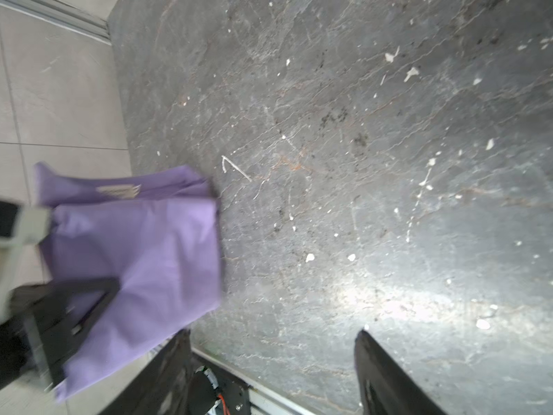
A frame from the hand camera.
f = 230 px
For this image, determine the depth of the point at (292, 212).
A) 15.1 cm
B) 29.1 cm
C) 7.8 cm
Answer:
B
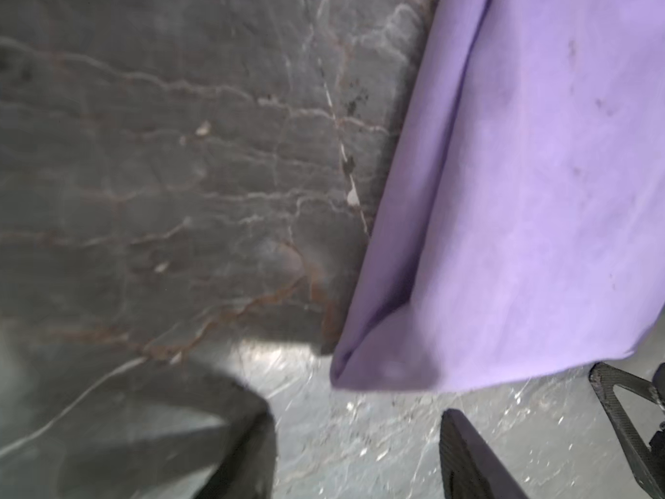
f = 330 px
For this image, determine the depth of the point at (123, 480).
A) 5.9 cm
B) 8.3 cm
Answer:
B
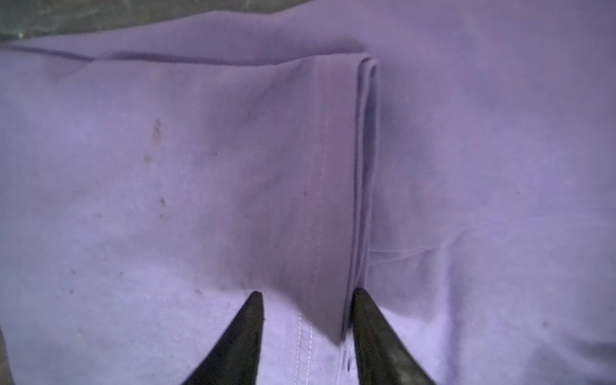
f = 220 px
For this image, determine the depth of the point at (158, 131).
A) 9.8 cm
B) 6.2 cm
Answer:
A
